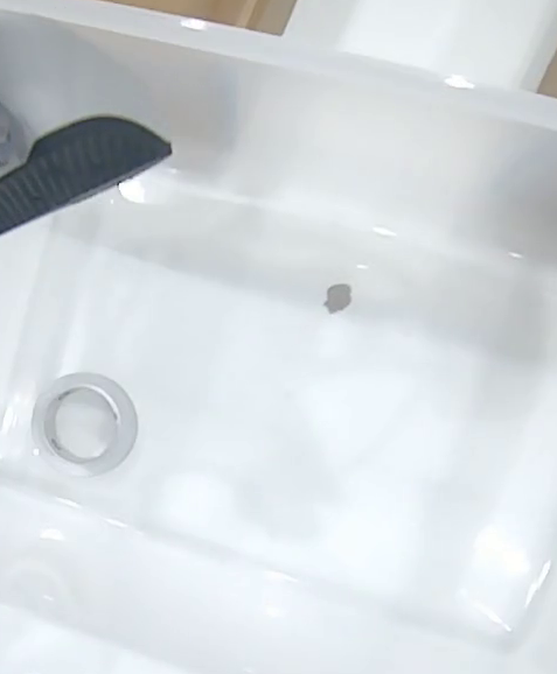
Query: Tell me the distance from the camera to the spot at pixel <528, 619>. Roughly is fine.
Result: About 26 cm.
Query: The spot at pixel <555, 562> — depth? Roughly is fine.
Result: About 27 cm.
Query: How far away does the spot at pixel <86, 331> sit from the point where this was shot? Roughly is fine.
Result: About 27 cm.
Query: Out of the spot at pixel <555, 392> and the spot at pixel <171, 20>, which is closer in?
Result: The spot at pixel <171, 20>.
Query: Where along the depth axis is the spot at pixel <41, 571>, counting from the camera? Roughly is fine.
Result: About 25 cm.
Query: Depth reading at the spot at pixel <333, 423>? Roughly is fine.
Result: About 27 cm.
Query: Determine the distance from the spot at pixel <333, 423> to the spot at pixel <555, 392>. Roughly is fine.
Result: About 10 cm.
